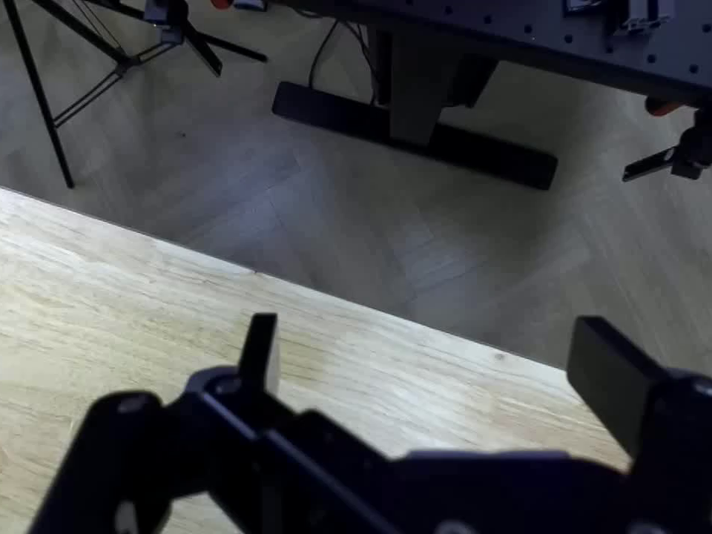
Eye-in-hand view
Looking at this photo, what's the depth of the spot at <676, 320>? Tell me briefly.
Close to 1.3 meters.
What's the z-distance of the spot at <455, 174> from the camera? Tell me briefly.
Looks like 1.3 meters.
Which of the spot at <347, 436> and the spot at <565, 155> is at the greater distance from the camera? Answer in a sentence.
The spot at <565, 155> is further away.
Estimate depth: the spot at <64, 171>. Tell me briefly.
Around 1.3 meters.
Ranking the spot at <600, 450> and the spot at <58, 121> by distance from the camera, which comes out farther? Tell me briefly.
the spot at <58, 121>
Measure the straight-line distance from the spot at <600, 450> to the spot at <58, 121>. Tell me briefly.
Around 1.3 meters.
